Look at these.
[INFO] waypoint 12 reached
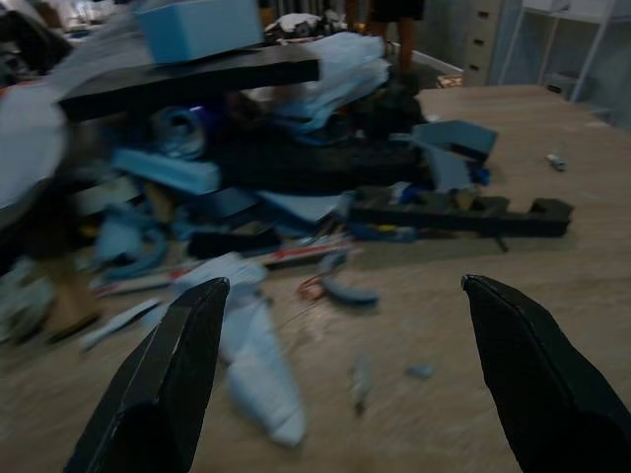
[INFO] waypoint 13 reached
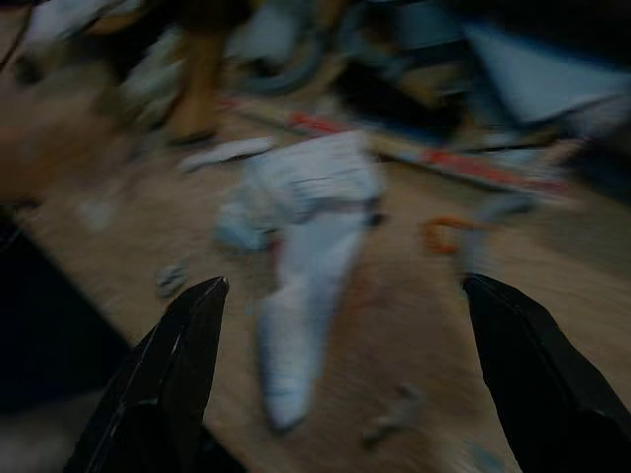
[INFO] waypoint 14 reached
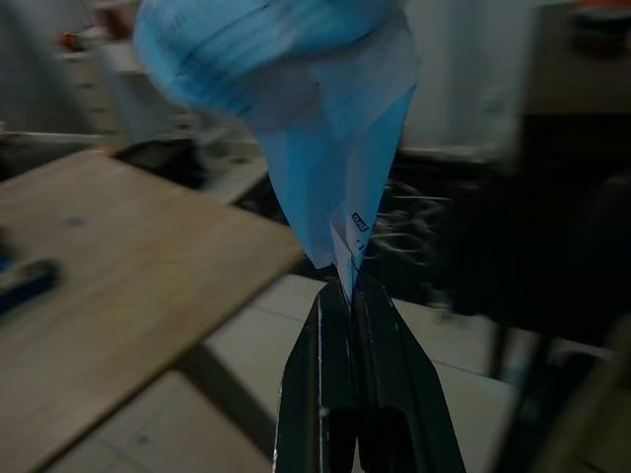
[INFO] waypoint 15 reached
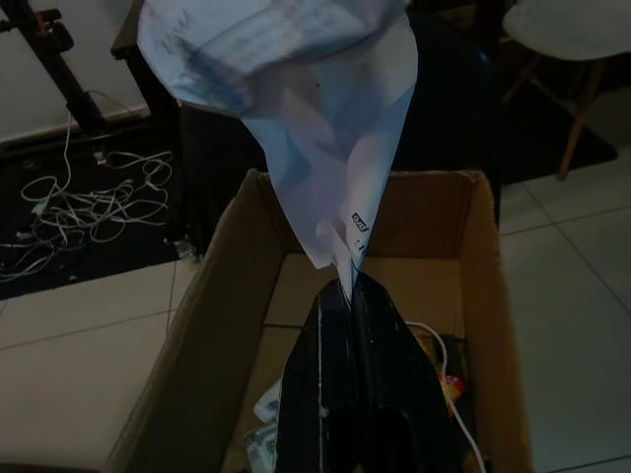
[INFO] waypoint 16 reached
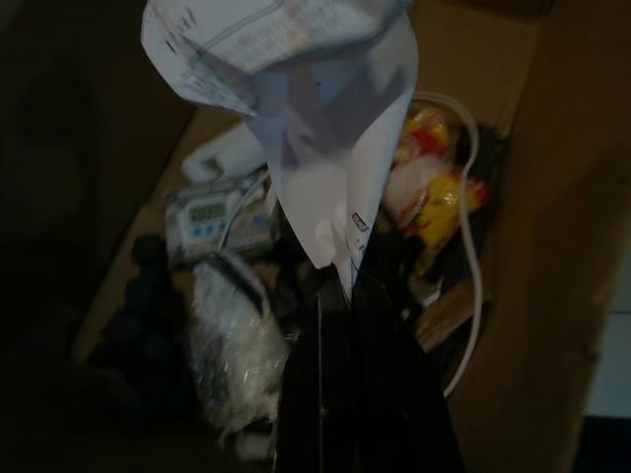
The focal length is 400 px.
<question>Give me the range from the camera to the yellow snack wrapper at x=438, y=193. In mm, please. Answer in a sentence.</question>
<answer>It's roughly 288 mm from the lens.</answer>
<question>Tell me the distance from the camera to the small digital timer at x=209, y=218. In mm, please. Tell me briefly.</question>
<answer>Roughly 324 mm from the viewpoint.</answer>
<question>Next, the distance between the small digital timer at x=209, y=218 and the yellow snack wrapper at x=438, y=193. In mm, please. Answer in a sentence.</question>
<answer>They're about 180 mm apart.</answer>
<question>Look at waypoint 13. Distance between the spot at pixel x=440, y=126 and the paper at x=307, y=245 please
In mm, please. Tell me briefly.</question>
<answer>Just about 104 mm.</answer>
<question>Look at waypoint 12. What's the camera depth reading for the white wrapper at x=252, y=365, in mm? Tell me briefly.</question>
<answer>Around 252 mm.</answer>
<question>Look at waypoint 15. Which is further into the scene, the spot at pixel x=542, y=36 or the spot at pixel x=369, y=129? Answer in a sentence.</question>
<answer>I'd go with the spot at pixel x=542, y=36.</answer>
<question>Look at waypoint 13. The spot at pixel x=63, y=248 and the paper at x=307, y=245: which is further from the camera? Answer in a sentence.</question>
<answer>The spot at pixel x=63, y=248 is further.</answer>
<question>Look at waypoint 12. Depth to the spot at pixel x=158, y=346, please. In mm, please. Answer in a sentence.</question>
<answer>Its depth is about 76 mm.</answer>
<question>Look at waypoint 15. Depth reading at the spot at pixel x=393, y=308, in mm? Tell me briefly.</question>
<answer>Somewhere near 85 mm.</answer>
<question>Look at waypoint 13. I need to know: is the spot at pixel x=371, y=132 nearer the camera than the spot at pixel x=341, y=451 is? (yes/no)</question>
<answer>no</answer>
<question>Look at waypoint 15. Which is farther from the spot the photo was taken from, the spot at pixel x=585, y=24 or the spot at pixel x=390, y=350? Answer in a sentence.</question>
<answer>I'd go with the spot at pixel x=585, y=24.</answer>
